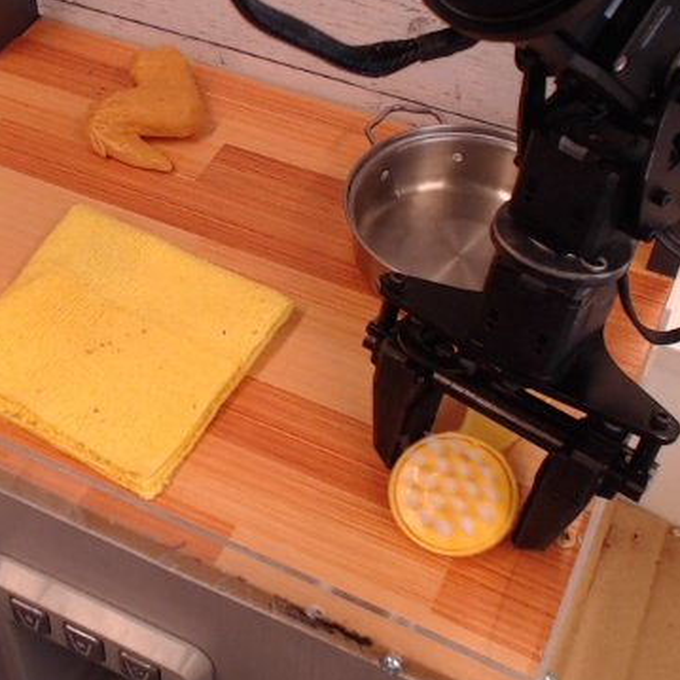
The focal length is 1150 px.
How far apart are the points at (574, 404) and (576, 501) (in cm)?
3.2
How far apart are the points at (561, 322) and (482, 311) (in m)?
0.026
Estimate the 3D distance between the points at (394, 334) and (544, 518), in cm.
7.6
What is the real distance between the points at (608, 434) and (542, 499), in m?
0.031
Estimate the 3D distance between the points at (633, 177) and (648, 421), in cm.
7.8
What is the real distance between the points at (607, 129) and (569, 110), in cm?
1.2
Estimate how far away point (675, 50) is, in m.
0.280
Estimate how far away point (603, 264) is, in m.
0.327
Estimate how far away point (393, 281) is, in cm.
38.6
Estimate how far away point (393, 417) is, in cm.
39.5
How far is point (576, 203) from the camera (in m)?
0.317
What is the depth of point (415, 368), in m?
0.379
